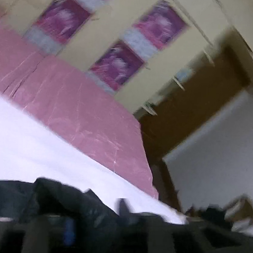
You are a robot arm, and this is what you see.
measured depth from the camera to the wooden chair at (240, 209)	2.3 meters.
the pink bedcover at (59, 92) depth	1.3 meters.
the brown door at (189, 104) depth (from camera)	3.3 meters.
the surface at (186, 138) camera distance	3.6 meters.
